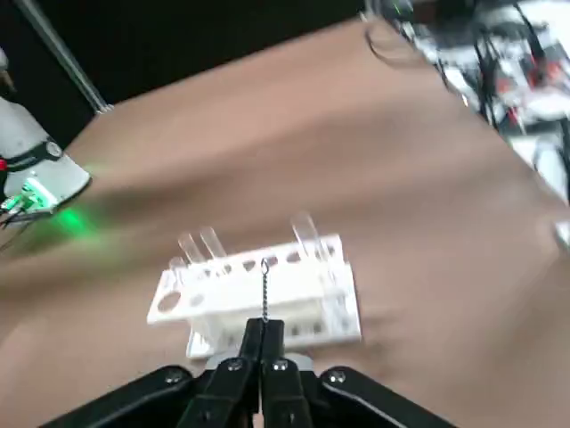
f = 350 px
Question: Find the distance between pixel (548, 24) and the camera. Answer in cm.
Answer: 78.7 cm

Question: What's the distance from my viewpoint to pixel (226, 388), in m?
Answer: 0.097 m

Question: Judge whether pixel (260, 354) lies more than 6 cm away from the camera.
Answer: yes

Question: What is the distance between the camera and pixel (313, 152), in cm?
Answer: 70.8 cm

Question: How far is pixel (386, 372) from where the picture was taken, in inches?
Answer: 13.9 in

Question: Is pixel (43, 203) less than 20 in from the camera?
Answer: no

